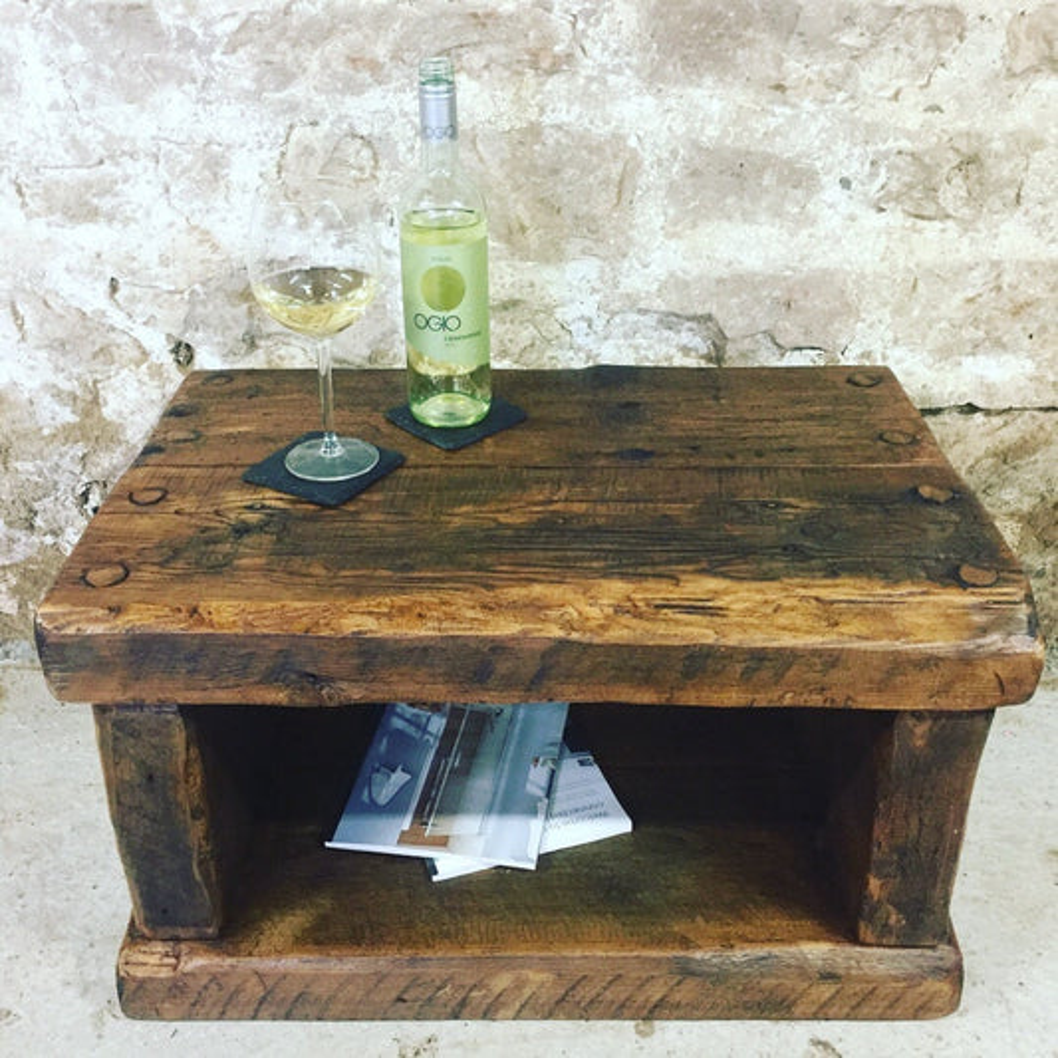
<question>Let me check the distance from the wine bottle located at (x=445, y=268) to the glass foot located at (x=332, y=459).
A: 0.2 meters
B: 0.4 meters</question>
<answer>A: 0.2 meters</answer>
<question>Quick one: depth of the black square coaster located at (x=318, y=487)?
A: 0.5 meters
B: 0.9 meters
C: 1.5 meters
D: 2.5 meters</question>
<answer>C: 1.5 meters</answer>
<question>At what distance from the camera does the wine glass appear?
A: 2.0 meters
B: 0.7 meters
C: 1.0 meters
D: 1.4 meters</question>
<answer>D: 1.4 meters</answer>
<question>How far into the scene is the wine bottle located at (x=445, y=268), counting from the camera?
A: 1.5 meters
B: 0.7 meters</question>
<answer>A: 1.5 meters</answer>
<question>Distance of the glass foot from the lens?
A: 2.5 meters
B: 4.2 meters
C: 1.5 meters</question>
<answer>C: 1.5 meters</answer>
